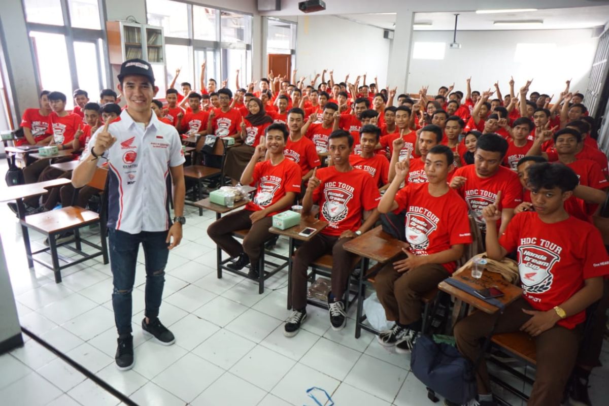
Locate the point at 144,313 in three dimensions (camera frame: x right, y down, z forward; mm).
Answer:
(-1142, 793, 2725)

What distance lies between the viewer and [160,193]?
2189 millimetres

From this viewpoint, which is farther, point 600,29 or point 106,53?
point 600,29

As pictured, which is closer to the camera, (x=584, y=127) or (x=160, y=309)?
(x=160, y=309)

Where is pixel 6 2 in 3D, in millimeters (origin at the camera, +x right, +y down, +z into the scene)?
(-4532, -3043, 5789)

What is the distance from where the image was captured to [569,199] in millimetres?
2885

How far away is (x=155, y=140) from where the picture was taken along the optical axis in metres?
2.12

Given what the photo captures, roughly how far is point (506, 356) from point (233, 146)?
4045 mm

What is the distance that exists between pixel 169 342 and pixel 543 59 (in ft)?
54.2

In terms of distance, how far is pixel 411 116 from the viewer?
4.80m

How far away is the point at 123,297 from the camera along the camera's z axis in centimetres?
227

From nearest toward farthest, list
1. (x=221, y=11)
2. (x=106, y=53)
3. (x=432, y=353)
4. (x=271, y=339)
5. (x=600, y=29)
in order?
(x=432, y=353)
(x=271, y=339)
(x=106, y=53)
(x=221, y=11)
(x=600, y=29)

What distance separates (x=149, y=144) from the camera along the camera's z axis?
2100 millimetres

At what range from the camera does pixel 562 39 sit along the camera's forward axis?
44.8 ft

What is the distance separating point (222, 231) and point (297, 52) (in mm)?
9818

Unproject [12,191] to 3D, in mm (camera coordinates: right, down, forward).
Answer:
(-2364, -97, 3082)

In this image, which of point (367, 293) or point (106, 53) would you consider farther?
point (106, 53)

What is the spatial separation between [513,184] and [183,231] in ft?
11.2

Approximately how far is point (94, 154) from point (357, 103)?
172 inches

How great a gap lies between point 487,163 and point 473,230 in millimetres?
622

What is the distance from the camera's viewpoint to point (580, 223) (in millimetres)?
2037

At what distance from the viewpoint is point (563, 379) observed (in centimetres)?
182

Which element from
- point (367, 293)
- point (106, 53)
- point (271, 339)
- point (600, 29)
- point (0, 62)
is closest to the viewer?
point (271, 339)
